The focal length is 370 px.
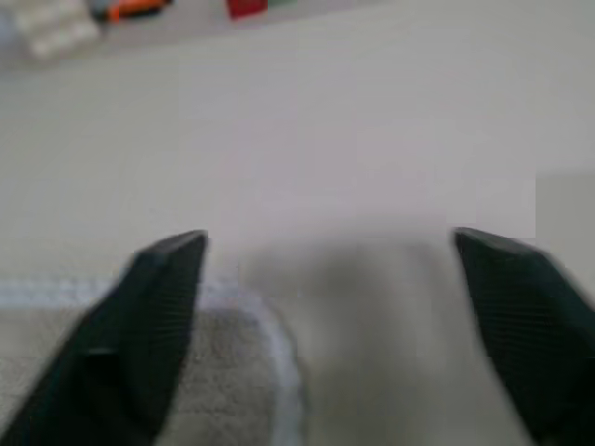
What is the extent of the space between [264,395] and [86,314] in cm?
5.8

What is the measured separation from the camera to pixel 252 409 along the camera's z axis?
100mm

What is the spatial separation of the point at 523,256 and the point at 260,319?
77mm

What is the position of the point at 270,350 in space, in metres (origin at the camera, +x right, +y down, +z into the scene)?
(-0.007, 0.039, 0.111)

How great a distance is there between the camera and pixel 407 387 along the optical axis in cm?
9.6

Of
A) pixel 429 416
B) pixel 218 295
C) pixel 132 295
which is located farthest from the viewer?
pixel 218 295

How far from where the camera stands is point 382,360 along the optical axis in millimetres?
103

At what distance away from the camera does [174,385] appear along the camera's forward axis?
74mm

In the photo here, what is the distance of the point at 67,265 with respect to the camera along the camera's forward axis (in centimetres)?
15.0

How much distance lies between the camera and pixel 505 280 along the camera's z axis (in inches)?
2.95

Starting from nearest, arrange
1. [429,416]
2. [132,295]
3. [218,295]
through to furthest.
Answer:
[132,295]
[429,416]
[218,295]

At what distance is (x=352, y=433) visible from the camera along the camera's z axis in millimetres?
92

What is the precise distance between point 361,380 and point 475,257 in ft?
0.15

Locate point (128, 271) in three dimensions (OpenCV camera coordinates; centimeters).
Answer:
(-3.1, 0.9, 7.0)

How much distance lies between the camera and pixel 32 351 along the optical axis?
0.406ft

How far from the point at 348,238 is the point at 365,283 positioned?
2.0 cm

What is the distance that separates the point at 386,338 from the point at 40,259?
0.14m

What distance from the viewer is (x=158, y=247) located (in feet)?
0.26

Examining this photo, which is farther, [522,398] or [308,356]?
[308,356]

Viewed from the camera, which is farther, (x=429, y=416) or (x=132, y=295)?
(x=429, y=416)

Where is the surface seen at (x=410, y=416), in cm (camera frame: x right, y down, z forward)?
(3.0, 4.9, 9.1)

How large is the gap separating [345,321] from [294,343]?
0.67 inches
